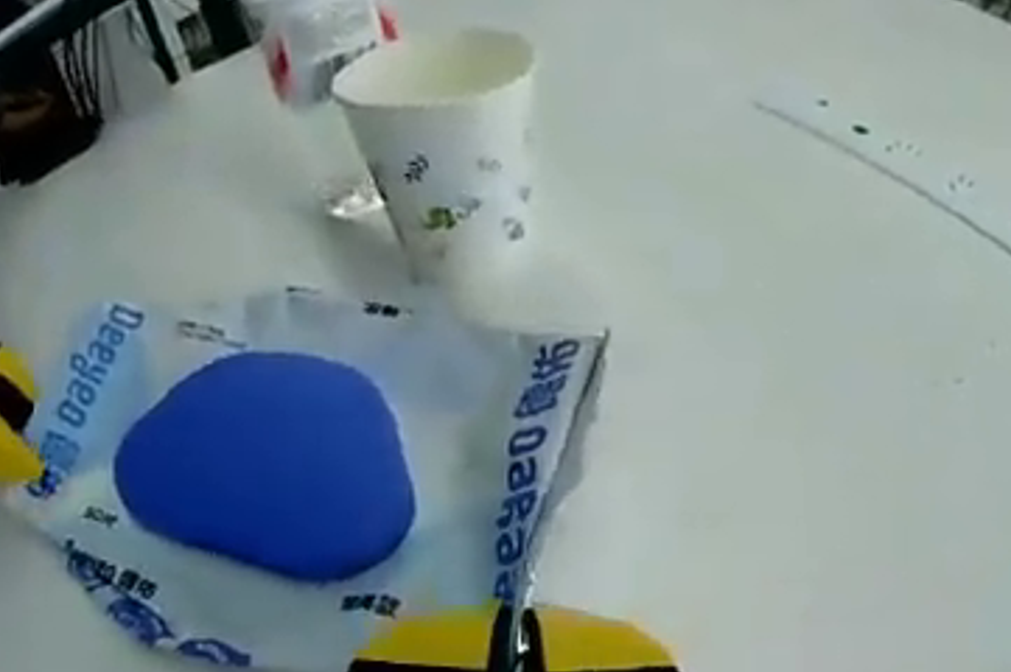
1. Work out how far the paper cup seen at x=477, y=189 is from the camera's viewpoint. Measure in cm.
Approx. 18.7cm.
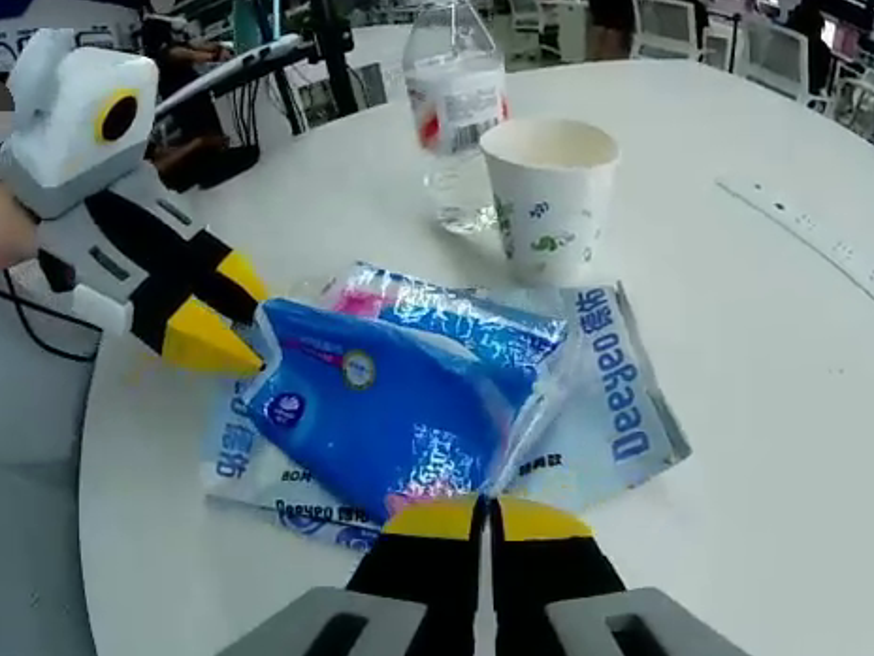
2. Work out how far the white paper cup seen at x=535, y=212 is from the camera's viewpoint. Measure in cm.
Approx. 18.3cm.
